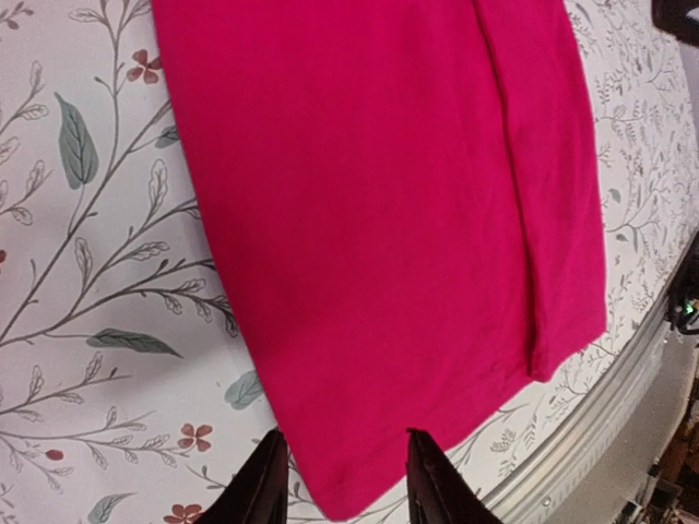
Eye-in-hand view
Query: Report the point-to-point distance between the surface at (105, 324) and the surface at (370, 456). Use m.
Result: 0.131 m
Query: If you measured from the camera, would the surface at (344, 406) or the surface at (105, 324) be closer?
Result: the surface at (105, 324)
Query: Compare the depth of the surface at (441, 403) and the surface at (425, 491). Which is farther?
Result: the surface at (441, 403)
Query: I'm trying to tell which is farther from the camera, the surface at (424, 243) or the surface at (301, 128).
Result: the surface at (424, 243)
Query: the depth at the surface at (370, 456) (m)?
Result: 0.162 m
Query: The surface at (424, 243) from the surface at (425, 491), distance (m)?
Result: 0.107 m
